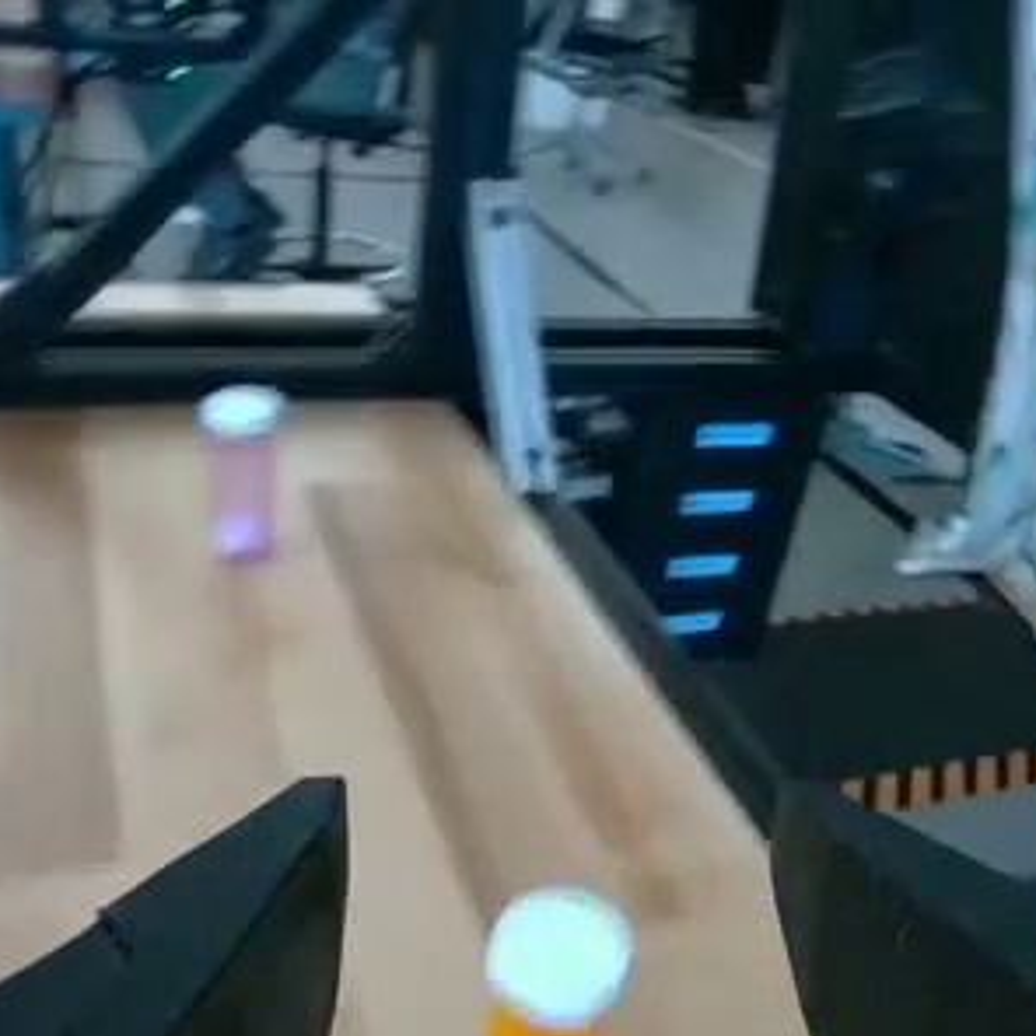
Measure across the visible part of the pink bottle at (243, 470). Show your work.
Actual span ~ 6.5 cm
Endpoints: (243, 386), (243, 558)
Apparent span = 558 - 386 = 172 px
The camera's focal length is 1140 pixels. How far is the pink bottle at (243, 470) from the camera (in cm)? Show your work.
Distance from the camera = focal length * actual span / apparent span = 1140 * 6.5 / 172 = 43.1 cm
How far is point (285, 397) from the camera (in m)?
0.573
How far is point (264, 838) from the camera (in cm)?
8.9
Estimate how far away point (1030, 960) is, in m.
0.070
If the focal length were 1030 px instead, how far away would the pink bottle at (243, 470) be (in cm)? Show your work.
Distance from the camera = focal length * actual span / apparent span = 1030 * 6.5 / 172 = 38.9 cm
